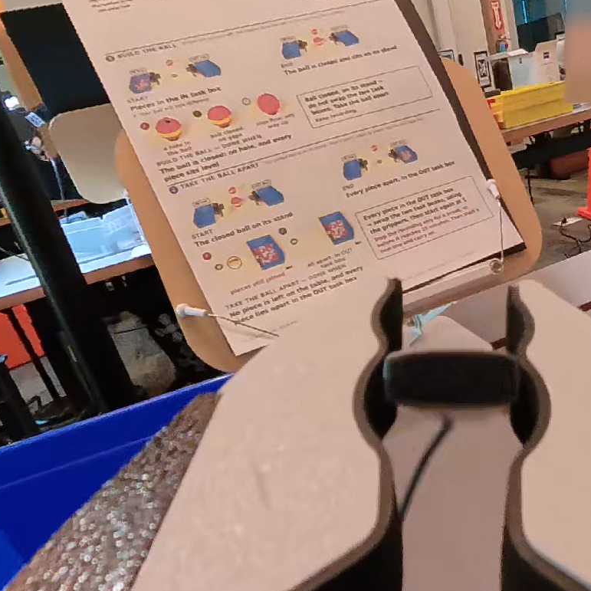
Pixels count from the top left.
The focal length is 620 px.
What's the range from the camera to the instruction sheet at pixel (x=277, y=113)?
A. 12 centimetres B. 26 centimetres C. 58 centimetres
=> C
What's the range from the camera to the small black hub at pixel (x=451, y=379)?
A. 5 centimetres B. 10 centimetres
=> B
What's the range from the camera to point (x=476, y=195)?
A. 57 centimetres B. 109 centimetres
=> A
